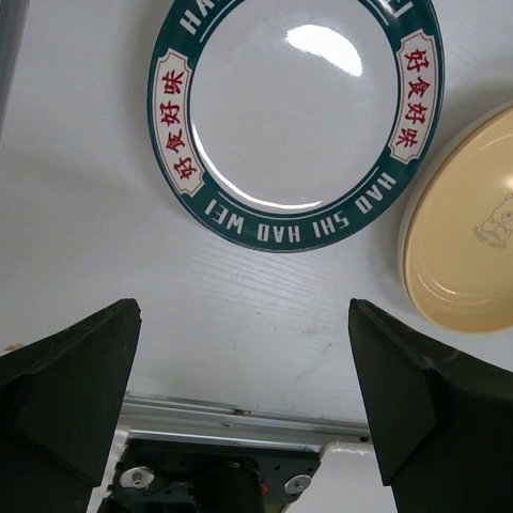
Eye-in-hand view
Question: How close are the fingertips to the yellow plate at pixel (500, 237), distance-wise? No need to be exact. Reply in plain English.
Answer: 30 cm, roughly.

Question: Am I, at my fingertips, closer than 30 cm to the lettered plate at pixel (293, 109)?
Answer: yes

